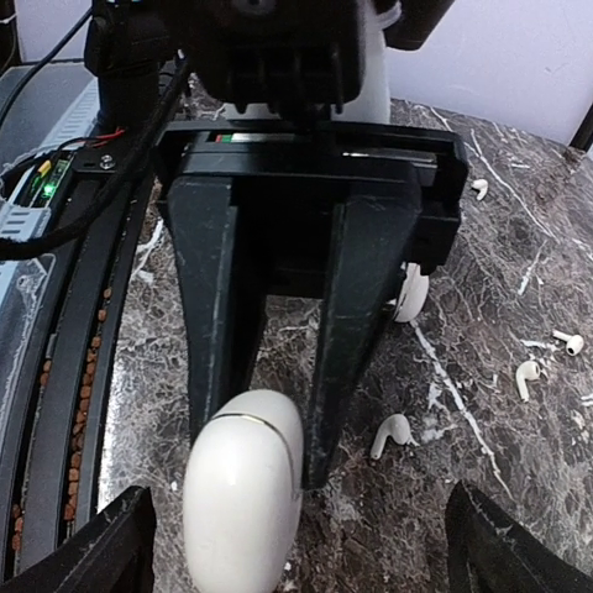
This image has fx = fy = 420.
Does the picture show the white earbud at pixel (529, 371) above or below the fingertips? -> above
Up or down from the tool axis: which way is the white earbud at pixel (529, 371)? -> down
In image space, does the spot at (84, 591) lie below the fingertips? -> yes
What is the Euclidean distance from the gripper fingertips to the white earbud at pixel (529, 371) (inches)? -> 10.1 inches
